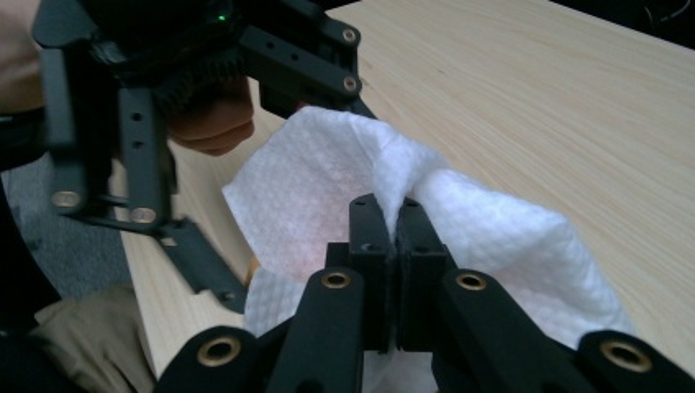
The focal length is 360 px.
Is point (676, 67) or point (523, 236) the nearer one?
point (523, 236)

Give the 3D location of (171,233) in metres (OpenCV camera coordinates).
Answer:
(-0.057, 0.012, 0.116)

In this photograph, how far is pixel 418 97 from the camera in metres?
0.362

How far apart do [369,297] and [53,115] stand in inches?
4.55

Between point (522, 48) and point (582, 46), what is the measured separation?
0.232 ft

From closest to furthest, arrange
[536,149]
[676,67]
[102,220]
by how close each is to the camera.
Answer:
[102,220] → [536,149] → [676,67]

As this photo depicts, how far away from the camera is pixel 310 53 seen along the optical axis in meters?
0.155

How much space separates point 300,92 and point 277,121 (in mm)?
207

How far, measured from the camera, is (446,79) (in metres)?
0.383

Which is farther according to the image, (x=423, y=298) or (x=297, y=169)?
(x=297, y=169)

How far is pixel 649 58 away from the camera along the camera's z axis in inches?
15.43

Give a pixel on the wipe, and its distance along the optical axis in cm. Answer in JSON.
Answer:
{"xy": [328, 192], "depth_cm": 12.5}

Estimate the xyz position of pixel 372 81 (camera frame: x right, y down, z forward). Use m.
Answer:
(0.028, -0.125, 0.386)

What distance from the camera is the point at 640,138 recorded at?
0.306 meters

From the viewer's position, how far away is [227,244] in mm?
252

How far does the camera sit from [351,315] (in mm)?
59

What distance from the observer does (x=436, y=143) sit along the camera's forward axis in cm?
31.4
